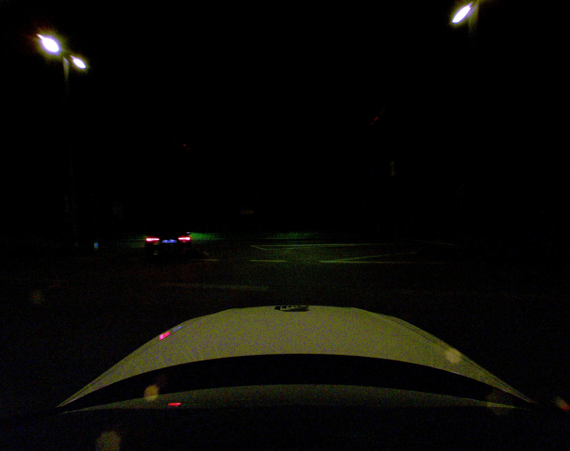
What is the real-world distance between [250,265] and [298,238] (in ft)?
47.2

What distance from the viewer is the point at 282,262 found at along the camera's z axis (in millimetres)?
8531

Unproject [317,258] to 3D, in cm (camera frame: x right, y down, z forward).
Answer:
(127, 151, 948)

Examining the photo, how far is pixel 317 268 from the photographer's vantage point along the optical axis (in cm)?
745

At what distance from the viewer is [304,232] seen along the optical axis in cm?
2322

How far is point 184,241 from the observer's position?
9.09 m

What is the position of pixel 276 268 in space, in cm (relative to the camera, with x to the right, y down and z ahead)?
(-46, 153, 754)

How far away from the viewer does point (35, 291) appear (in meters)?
5.23

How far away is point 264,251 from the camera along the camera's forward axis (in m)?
12.1

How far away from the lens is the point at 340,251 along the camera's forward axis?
1179 cm

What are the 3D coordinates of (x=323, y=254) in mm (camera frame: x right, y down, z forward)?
(1711, 1480, 10489)

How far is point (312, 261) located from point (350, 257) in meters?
2.08

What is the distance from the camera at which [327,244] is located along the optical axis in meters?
15.3

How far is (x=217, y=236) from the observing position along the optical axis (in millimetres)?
23248
